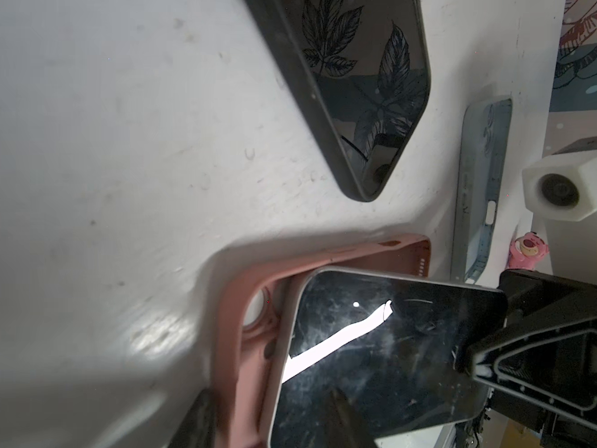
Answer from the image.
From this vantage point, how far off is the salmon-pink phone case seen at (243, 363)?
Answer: 0.099 meters or so.
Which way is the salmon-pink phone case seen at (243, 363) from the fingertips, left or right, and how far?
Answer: For the salmon-pink phone case seen at (243, 363): 0.008 meters to the left.
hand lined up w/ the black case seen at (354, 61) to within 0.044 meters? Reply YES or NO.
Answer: NO
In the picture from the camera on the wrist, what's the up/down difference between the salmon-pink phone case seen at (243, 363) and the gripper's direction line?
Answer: Just 0.006 meters up.
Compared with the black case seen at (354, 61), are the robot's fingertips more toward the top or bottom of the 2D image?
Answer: The robot's fingertips are closer to the bottom edge than the black case seen at (354, 61).
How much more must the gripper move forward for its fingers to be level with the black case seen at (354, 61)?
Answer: Estimated 0.055 meters.
